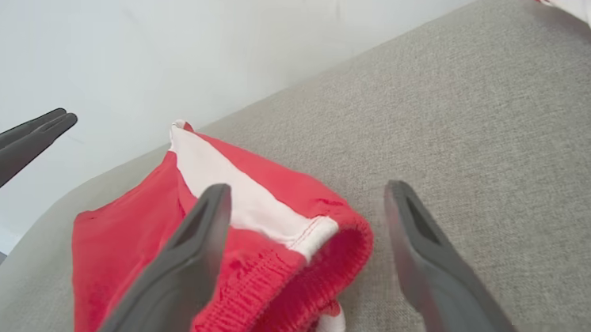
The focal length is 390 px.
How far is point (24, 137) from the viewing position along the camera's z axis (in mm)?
331

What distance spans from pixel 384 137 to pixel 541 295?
133mm

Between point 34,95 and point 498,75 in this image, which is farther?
point 34,95

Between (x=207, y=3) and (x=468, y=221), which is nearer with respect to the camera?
(x=468, y=221)

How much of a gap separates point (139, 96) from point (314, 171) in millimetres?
521

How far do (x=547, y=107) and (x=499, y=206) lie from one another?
0.064 meters

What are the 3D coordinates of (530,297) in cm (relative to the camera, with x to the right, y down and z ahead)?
(8.6, 4.9, 13.6)

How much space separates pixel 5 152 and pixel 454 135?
337 millimetres

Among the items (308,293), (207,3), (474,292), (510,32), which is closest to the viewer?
(474,292)

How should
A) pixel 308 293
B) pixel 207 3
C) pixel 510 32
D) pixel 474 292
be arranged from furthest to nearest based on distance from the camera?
pixel 207 3
pixel 510 32
pixel 308 293
pixel 474 292

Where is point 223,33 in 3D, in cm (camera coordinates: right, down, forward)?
(-10.1, -18.8, 57.0)

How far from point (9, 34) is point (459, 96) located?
728 mm

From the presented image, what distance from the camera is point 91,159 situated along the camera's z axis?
2.725 ft

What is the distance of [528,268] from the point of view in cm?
14.3

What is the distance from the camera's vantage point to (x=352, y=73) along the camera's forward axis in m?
0.350

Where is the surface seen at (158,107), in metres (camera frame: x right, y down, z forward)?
(-0.232, -0.101, 0.690)

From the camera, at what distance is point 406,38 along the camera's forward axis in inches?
13.67

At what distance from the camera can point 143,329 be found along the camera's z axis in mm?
68

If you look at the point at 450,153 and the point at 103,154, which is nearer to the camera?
the point at 450,153

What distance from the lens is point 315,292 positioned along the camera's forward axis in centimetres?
16.0

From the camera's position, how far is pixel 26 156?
0.331 metres

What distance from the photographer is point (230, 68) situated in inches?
23.80

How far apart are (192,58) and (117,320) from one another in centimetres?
58.6
